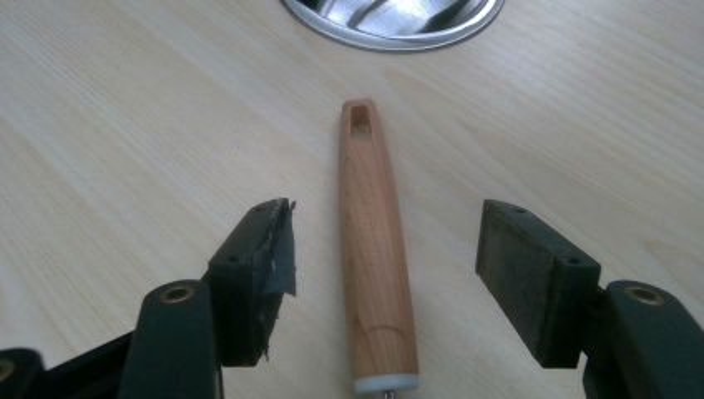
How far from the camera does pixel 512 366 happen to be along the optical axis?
5.41 inches

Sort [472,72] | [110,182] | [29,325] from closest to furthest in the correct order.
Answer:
[29,325] < [110,182] < [472,72]

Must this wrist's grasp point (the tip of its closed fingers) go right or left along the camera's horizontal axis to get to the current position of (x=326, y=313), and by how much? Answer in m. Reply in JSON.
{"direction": "left", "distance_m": 0.019}

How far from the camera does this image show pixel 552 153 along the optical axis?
17.9 cm

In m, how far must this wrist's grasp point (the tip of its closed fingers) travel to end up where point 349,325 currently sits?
0.037

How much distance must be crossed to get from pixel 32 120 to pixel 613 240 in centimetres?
27.6

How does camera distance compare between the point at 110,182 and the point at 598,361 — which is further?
the point at 110,182

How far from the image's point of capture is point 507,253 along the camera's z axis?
88 millimetres

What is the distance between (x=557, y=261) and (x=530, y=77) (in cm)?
16.1

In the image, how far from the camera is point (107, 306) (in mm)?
139

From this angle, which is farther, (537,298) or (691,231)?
(691,231)

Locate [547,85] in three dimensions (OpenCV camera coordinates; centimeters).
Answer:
(10.7, -6.2, 19.6)

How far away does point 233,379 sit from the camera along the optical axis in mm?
131

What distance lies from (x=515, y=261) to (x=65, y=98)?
0.211 m

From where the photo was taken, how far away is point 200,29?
19.9cm

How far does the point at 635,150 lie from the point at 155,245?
232mm

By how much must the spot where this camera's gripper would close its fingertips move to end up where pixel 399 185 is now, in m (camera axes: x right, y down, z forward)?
(0.013, -0.013, 0.054)

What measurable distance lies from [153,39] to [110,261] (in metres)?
0.122

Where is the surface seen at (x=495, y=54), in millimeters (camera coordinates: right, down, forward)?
(82, -82, 203)

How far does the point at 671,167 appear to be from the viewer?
0.587 ft

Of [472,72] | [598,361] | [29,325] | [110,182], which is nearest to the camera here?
[598,361]

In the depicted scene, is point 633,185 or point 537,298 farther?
point 633,185

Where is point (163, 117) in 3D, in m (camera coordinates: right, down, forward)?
(-0.091, -0.040, 0.175)

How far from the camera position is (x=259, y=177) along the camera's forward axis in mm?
165

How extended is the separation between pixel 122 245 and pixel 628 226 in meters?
0.223

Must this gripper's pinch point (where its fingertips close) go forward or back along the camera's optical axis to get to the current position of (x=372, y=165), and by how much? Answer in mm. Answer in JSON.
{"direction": "forward", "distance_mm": 36}

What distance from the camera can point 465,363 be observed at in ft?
0.450
